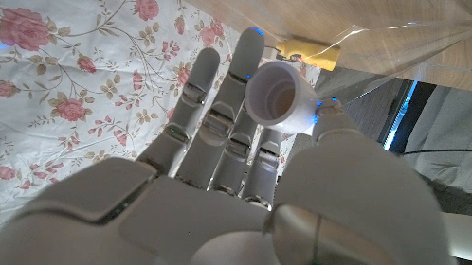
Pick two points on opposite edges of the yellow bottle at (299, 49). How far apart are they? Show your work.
Real size ≈ 18.5 cm
Edges: (277, 44), (337, 59)
Size in the image = √((337 − 277)² + (59 − 44)²) = 62 px
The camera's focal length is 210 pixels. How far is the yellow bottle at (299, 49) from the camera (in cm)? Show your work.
Depth = focal length × real size ÷ size in the image = 210 × 18.5 ÷ 62 = 62.7 cm
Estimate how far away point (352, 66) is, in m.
0.769
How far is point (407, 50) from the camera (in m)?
0.478
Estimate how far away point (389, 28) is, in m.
0.401
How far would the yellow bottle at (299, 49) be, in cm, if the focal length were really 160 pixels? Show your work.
Depth = focal length × real size ÷ size in the image = 160 × 18.5 ÷ 62 = 47.7 cm
